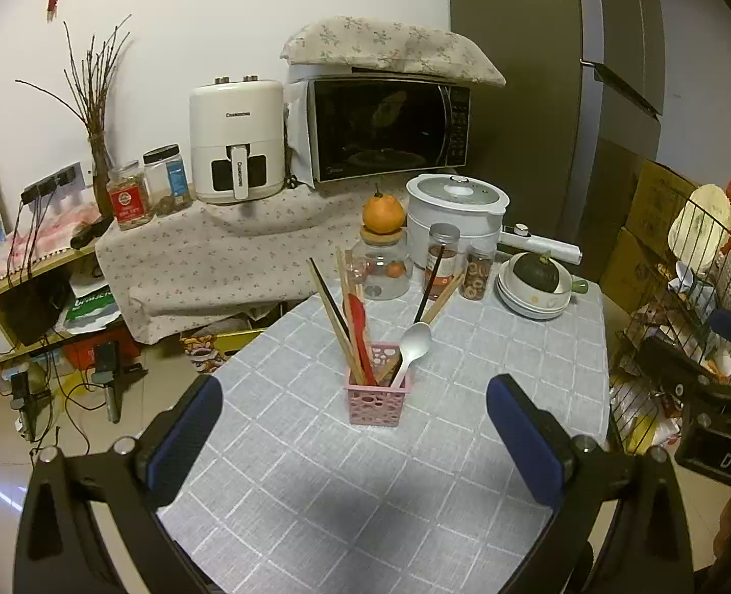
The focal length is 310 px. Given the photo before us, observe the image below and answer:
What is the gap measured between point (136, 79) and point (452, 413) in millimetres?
1086

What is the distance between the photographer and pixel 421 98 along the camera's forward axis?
25.21 inches

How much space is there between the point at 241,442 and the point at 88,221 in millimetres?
688

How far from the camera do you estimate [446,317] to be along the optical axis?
577mm

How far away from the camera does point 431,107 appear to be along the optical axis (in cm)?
66.3

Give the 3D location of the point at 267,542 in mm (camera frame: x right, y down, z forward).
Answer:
(-109, 283, 266)

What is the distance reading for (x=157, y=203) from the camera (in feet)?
1.941

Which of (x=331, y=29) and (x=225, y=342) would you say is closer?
(x=331, y=29)

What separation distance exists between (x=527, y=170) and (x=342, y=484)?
92.6cm

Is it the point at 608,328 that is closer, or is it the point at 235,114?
the point at 235,114

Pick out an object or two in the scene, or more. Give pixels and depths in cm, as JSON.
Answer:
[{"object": "green squash", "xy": [538, 283], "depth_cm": 52.9}, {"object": "white cooker", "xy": [457, 213], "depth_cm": 56.8}, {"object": "red utensil", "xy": [358, 328], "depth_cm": 37.1}, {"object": "grey checked tablecloth", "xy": [367, 483], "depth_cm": 33.7}, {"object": "white spoon", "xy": [412, 343], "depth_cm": 34.8}, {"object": "pink perforated utensil holder", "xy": [379, 398], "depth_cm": 35.8}]

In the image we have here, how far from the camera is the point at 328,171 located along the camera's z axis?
25.90 inches

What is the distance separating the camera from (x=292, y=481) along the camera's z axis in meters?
0.334

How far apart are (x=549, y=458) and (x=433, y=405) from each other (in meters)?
0.382

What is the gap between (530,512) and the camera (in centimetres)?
28.4

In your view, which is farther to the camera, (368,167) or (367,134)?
(368,167)

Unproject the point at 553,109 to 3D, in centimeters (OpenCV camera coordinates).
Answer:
(52.2, -50.5, 63.1)

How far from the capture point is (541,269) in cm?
53.2
